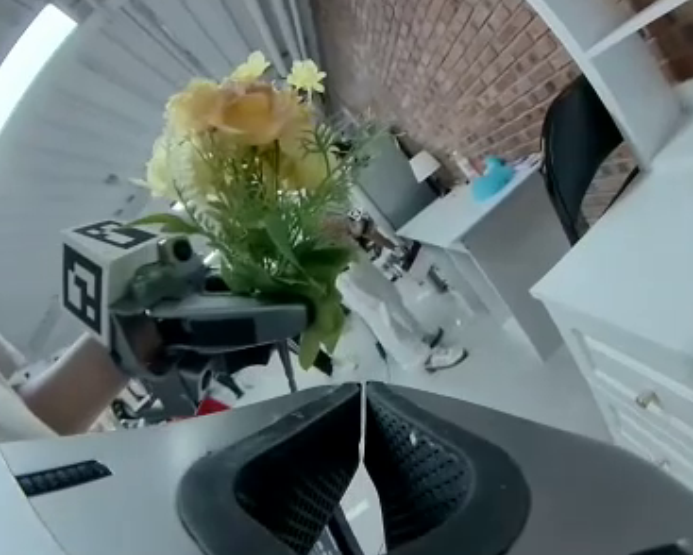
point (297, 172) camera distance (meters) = 0.15
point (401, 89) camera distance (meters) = 1.54
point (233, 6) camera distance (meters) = 1.50
